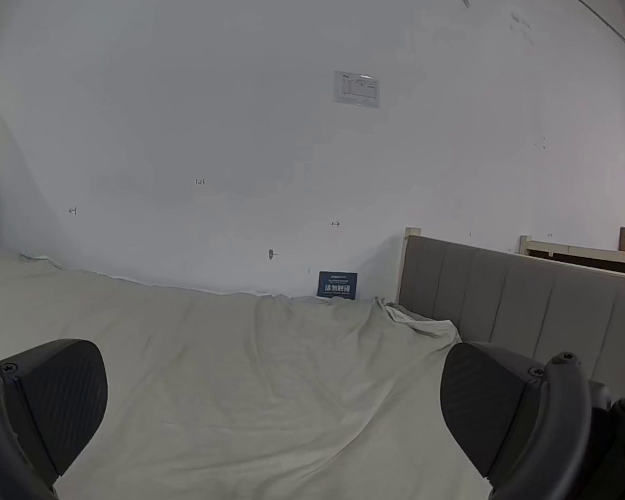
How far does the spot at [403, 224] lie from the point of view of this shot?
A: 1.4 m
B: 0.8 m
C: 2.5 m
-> A
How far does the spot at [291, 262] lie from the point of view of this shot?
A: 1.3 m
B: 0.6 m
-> A
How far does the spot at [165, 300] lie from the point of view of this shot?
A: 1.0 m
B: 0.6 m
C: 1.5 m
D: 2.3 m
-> A
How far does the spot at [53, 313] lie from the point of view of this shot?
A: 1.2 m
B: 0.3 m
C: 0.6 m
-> C
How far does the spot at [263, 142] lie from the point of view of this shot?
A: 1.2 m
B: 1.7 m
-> A
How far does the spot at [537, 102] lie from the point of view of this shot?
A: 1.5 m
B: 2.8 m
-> A
